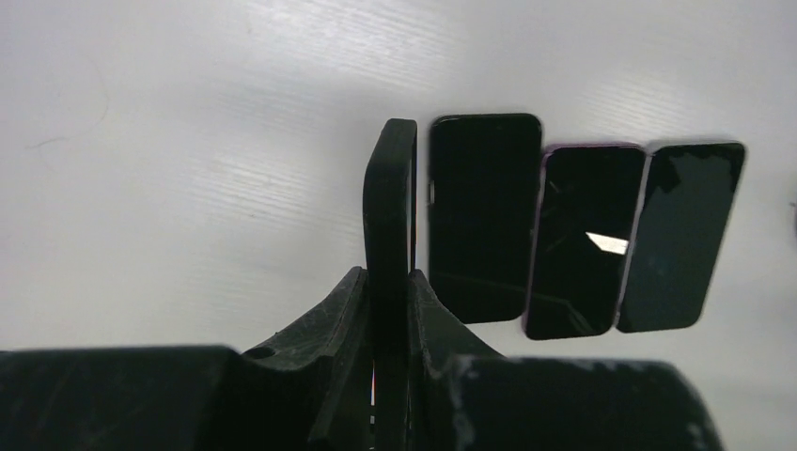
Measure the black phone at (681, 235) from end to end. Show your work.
Actual size ≈ 14.4 cm
Edges: (663, 329), (700, 143)
Size in pixels = sqrt((700 - 663)^2 + (329 - 143)^2) = 190 px
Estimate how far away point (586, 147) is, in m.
0.259
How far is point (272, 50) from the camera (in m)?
0.227
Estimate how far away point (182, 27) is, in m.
0.219
